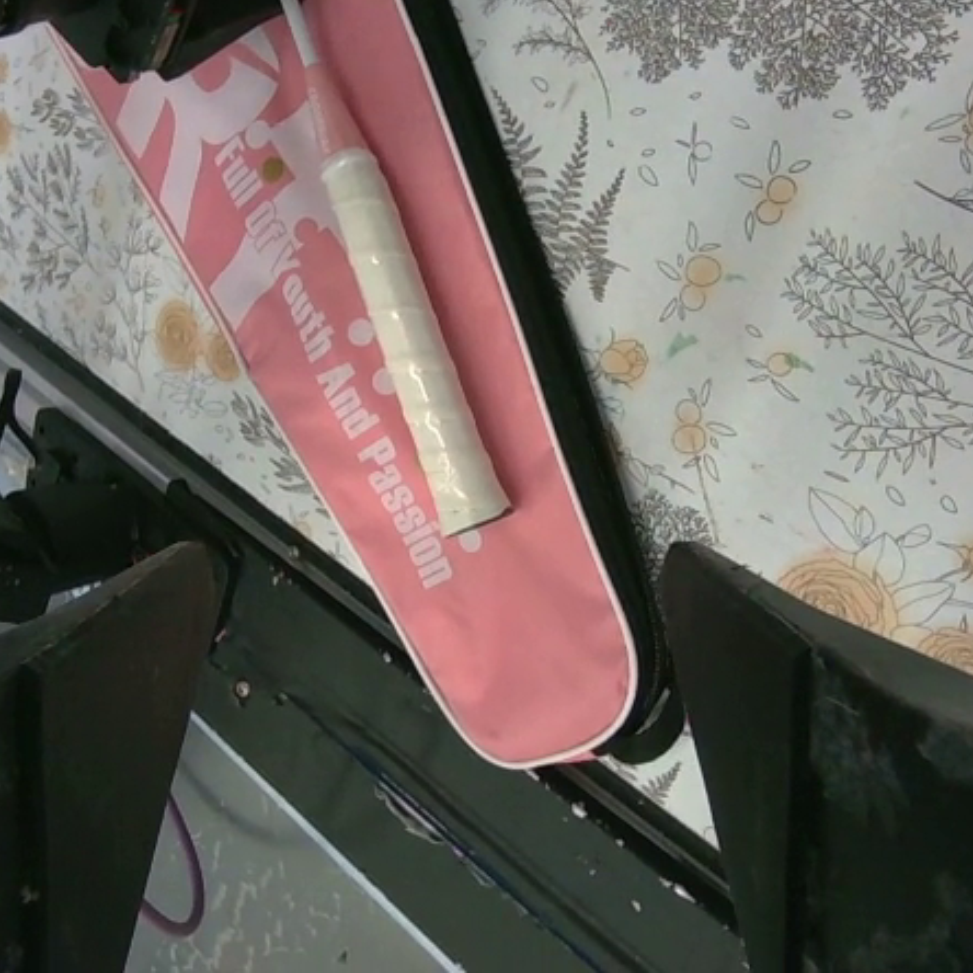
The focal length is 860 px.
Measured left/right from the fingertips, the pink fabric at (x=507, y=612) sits 0.030 m right.
